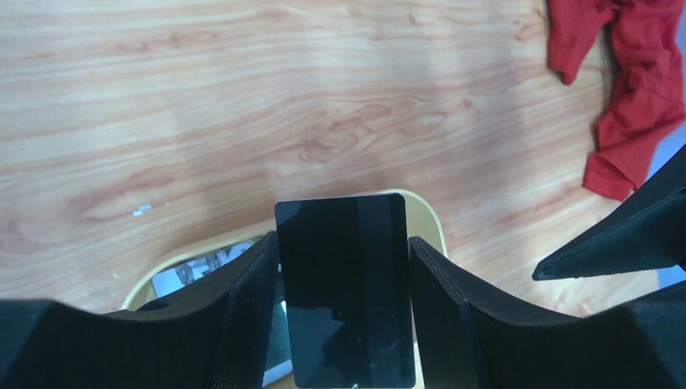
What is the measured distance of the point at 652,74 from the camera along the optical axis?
0.37 m

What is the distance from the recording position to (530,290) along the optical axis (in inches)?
13.25

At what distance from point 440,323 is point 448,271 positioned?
16mm

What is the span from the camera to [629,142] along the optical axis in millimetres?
382

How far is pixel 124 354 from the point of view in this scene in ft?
0.16

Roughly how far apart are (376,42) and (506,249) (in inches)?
8.47

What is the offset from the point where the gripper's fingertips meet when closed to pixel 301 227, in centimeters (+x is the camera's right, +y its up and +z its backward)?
(-2.0, 0.6, 0.0)

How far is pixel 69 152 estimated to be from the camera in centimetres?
17.9

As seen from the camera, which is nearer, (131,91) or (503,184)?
(131,91)

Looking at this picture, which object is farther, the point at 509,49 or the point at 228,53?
the point at 509,49

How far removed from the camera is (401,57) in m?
0.27

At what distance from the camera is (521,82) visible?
333 mm

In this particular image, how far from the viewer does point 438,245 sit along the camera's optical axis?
242mm

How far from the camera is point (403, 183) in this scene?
0.891 feet

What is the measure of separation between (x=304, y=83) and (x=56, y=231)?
16.4cm

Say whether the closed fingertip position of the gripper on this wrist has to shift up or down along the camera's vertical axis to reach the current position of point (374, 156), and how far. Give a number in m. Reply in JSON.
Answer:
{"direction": "up", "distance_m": 0.049}

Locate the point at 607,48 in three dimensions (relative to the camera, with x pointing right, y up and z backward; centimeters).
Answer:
(29.8, 17.2, -39.7)

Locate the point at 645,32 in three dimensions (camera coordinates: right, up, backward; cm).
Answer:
(31.5, 17.5, -36.7)

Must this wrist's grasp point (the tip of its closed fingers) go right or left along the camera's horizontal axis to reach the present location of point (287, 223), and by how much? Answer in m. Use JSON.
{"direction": "left", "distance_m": 0.026}

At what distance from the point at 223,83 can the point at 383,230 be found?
14.1cm

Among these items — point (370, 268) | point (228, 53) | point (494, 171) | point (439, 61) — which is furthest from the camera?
point (494, 171)

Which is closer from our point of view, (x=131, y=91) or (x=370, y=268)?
(x=370, y=268)

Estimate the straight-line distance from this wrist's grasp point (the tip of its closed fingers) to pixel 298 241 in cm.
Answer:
2.1

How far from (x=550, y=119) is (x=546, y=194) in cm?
7.7

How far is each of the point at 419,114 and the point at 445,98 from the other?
0.104 ft

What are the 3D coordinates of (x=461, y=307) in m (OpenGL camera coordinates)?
(0.025, -0.025, -0.079)

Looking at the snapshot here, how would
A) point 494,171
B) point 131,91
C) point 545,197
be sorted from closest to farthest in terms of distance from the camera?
point 131,91 < point 494,171 < point 545,197
